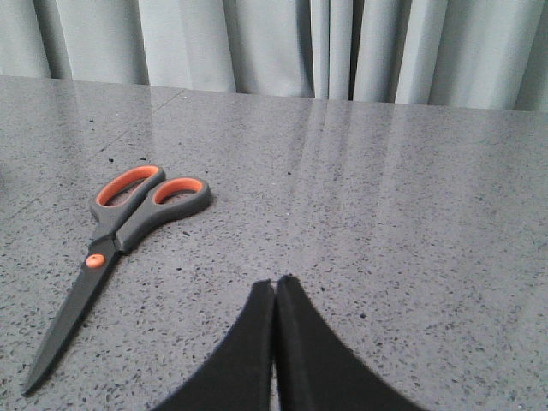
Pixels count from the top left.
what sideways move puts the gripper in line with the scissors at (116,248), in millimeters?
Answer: About 96 mm left, I think.
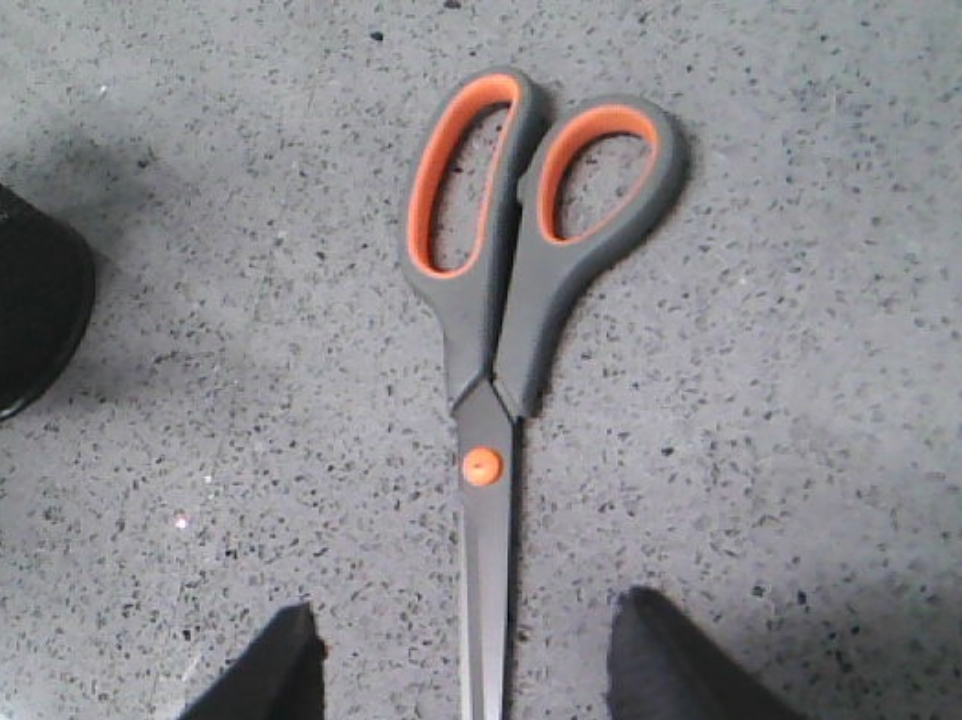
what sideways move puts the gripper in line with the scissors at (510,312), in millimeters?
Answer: About 12 mm right, I think.
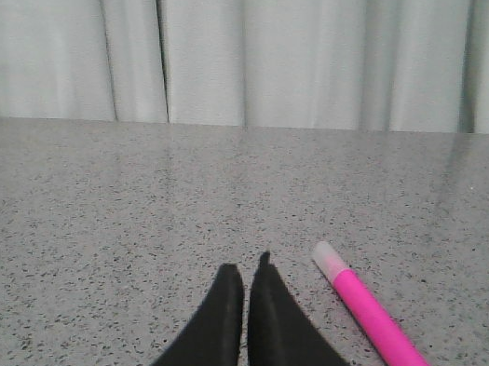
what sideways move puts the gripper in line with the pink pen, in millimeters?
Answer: About 70 mm right, I think.
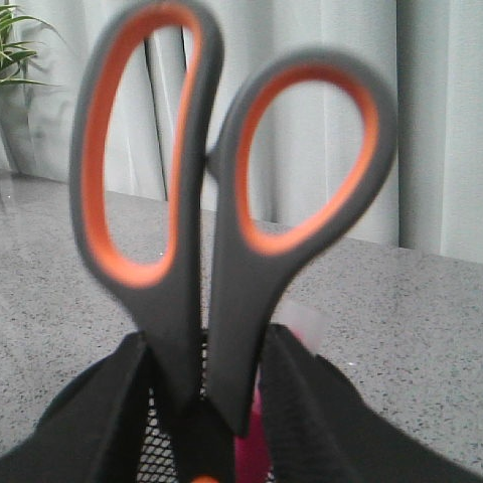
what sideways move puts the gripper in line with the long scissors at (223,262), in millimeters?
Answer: About 3 mm right, I think.
